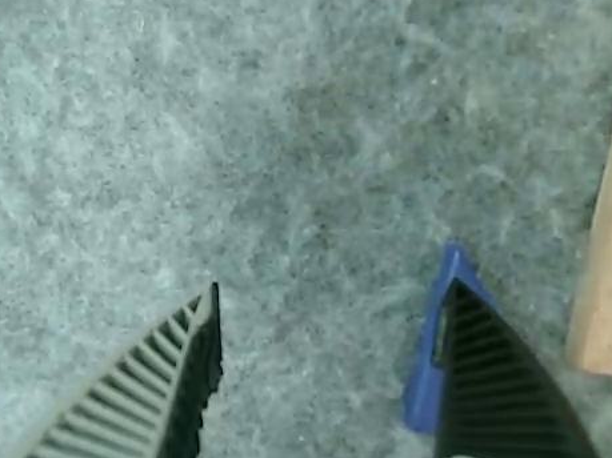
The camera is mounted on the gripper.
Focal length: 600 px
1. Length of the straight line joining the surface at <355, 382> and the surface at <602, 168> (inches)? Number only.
3
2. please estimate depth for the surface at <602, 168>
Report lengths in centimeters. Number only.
15
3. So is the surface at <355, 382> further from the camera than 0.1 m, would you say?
Yes
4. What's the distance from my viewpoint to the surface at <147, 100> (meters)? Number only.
0.14
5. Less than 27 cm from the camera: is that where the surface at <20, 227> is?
Yes
